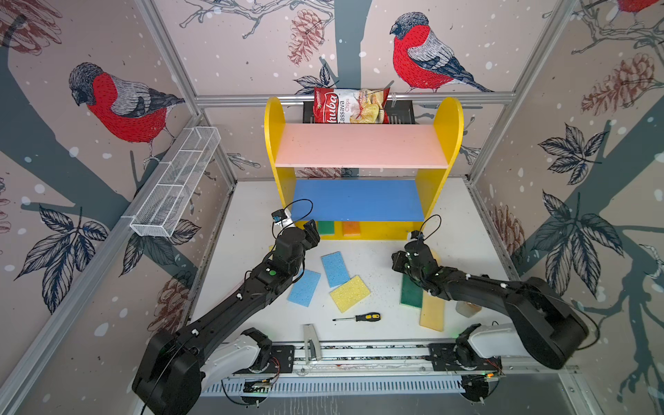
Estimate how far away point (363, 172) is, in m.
1.26
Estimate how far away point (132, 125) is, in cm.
70.1
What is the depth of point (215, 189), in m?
1.14
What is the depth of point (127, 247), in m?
0.68
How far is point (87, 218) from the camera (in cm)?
57.2
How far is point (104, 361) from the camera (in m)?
0.60
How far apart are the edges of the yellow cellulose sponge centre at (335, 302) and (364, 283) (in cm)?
12.0
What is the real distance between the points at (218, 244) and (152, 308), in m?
0.30
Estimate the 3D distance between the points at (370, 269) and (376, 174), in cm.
51.6
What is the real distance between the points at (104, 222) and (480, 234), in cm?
123.1
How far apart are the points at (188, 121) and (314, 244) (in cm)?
67.8
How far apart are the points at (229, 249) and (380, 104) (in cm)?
79.1
